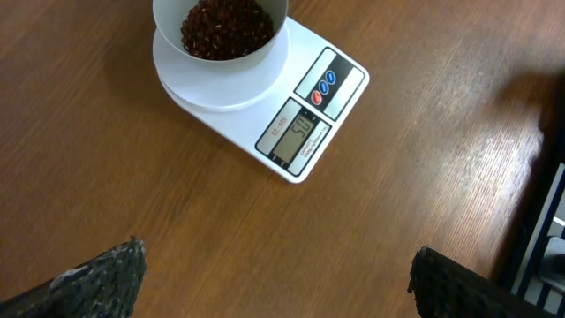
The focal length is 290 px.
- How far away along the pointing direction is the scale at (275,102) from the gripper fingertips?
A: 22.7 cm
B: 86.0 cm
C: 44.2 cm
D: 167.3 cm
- A: 22.7 cm
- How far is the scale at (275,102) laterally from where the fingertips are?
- 0.7 cm left
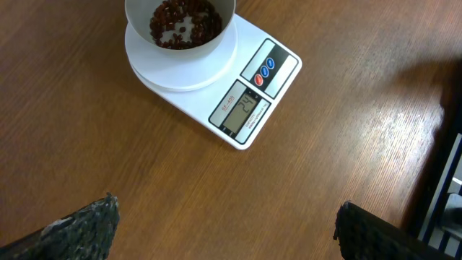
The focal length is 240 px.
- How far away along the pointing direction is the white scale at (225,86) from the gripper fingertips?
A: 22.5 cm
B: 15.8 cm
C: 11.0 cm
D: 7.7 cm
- A: 22.5 cm
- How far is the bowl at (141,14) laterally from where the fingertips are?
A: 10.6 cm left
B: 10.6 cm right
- A: 10.6 cm left
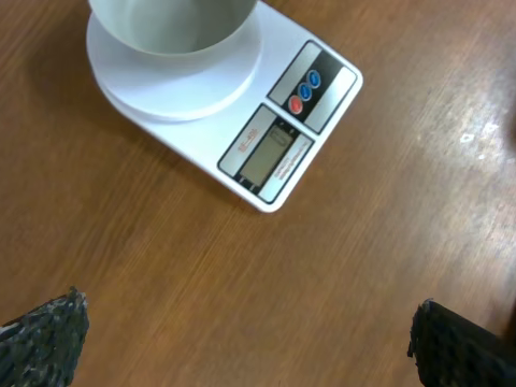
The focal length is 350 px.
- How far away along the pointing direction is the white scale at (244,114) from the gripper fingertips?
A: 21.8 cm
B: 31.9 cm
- A: 21.8 cm
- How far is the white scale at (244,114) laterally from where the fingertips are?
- 0.9 cm left
